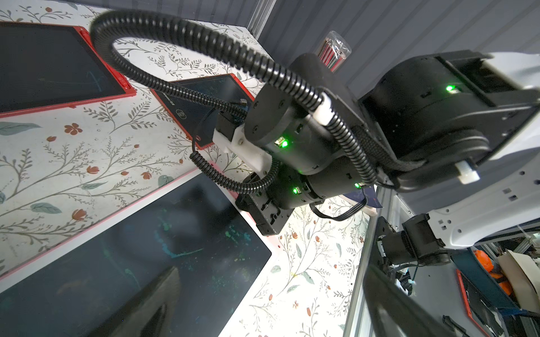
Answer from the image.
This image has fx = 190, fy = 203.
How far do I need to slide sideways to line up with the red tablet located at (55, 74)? 293 millimeters left
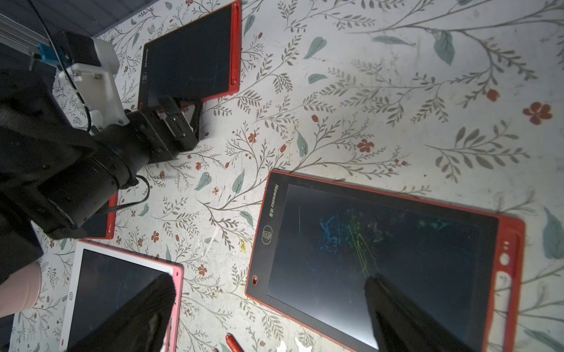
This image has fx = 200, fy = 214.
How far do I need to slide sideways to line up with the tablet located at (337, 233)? 66 millimeters right
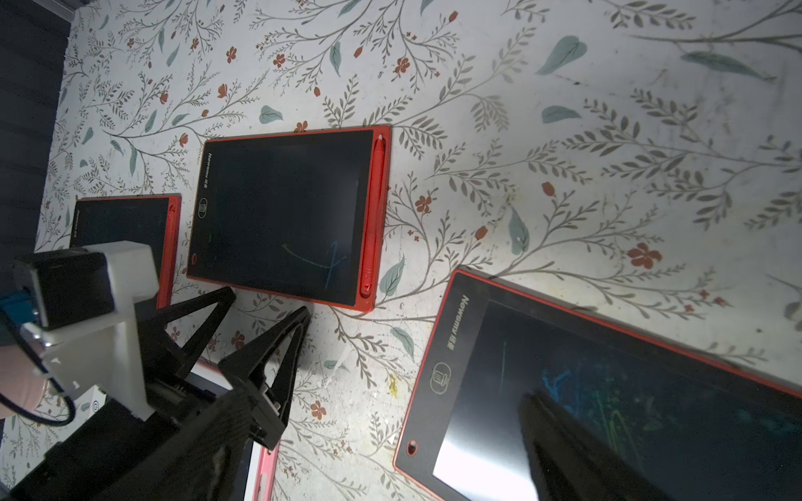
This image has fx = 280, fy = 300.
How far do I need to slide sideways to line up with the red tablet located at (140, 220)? 304 millimeters left
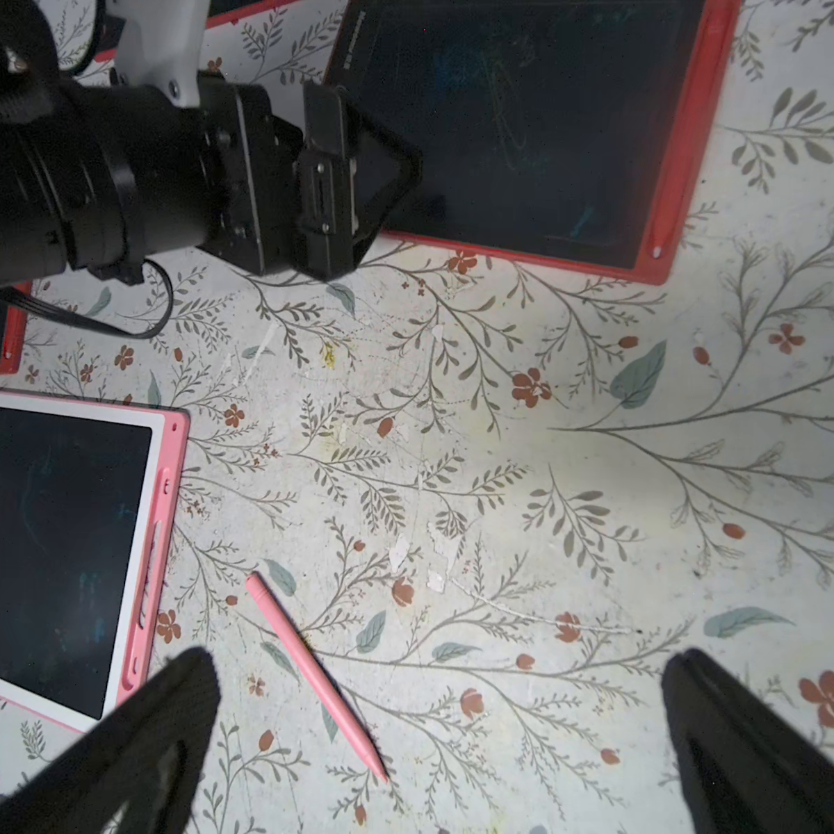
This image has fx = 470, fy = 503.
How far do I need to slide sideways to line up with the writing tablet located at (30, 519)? 288 millimeters left
